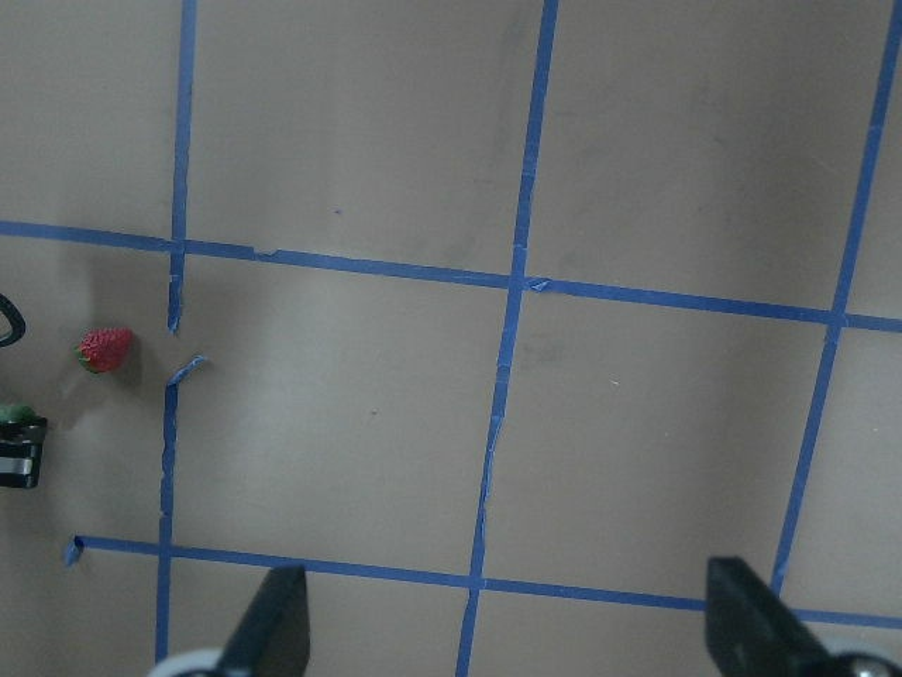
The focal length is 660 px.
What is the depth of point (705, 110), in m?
0.451
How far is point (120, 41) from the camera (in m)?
0.443
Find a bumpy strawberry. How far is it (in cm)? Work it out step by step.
Pixel: (102, 351)
Opposite edges: (101, 328), (108, 370)
Size in the image = √((108 − 101)² + (370 − 328)²) = 43 px
True size ≈ 3.0 cm
Depth = focal length × true size / size in the image = 660 × 3.0 / 43 = 46.0 cm
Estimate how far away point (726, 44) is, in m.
0.443
